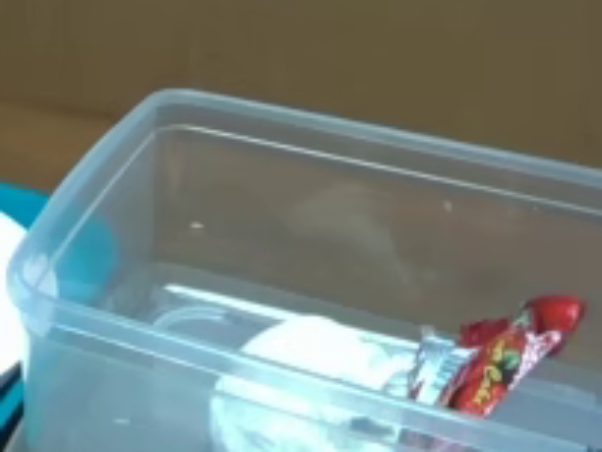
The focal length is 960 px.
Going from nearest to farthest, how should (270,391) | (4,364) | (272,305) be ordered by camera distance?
1. (270,391)
2. (4,364)
3. (272,305)

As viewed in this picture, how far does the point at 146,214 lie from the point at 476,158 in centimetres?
13.9

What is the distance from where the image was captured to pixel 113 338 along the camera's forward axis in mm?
279

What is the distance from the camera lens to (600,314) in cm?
44.2

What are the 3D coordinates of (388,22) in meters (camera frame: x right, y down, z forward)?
(0.050, -0.123, 0.594)

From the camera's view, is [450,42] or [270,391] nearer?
[270,391]

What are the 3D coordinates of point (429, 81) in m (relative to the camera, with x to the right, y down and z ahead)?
(0.075, -0.089, 0.607)

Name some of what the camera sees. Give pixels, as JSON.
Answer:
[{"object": "clear rectangular plastic tub", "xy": [550, 258]}]

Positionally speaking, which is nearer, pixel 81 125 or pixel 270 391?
pixel 270 391

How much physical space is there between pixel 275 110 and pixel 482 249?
0.105 metres

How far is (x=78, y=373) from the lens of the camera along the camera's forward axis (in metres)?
0.297

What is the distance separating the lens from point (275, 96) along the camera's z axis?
628 millimetres

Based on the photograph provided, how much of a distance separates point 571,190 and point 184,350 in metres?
0.206

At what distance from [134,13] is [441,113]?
0.204 meters

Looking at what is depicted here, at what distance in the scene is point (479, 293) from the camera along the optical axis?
1.455ft

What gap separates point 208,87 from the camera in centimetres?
63.1

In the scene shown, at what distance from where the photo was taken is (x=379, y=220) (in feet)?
1.411

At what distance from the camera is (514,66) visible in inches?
23.40
